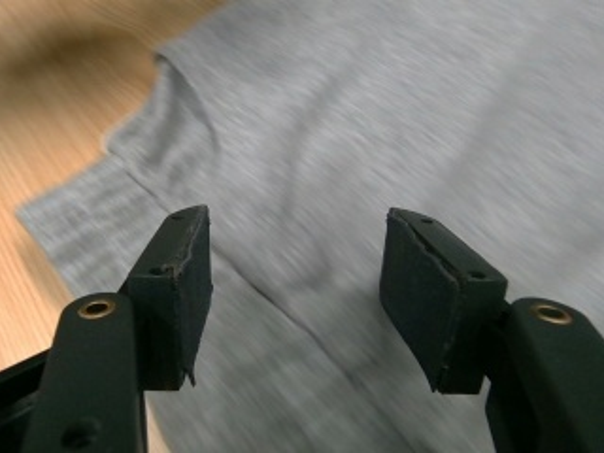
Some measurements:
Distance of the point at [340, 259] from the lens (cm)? Around 14 centimetres.
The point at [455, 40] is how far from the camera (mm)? Around 213 millimetres.
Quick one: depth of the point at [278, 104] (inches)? Around 7 inches.
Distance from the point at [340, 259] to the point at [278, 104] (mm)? Around 84 millimetres.
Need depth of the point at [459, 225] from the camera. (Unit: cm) Around 15 centimetres.
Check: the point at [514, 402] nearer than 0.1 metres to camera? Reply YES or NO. YES.
